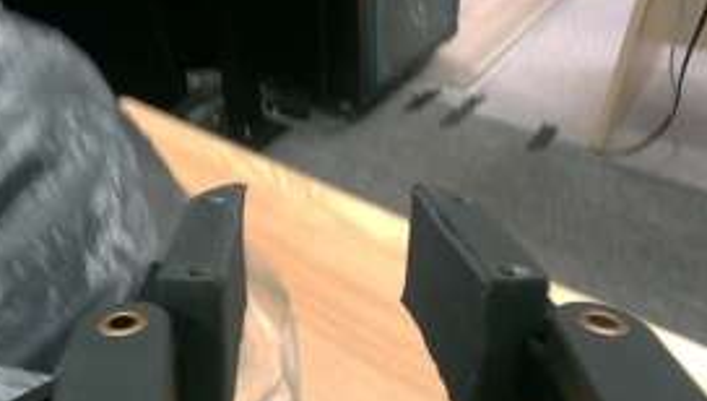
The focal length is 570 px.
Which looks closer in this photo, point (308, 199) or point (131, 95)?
point (308, 199)

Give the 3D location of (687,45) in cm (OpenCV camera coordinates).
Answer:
(74.7, -35.0, 137.2)

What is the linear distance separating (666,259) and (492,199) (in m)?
0.397

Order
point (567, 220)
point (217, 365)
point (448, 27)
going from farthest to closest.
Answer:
point (448, 27), point (567, 220), point (217, 365)

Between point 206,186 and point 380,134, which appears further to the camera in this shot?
point 380,134

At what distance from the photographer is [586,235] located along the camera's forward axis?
140.7cm

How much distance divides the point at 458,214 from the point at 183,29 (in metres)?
1.684

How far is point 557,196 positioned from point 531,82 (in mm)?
576

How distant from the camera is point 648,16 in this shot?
1380mm

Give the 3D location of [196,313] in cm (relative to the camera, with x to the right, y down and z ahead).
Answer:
(-2.1, 1.5, 7.3)

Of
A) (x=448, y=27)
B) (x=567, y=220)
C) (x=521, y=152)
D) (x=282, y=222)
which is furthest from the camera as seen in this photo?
(x=448, y=27)

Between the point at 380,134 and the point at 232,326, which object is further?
the point at 380,134

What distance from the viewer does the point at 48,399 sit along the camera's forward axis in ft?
0.214

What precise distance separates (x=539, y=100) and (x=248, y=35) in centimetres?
93.2

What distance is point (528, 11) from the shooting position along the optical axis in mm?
2358

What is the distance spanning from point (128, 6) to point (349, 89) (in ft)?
2.189

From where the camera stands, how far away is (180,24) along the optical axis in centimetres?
159.3

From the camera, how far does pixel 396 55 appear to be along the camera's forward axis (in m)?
1.816

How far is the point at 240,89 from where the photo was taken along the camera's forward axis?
5.704ft

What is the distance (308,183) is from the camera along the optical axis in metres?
0.551

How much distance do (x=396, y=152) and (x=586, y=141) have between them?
529 mm

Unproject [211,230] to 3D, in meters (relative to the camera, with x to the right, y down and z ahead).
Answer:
(-0.023, 0.005, 0.089)

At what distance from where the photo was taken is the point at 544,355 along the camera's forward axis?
0.073m
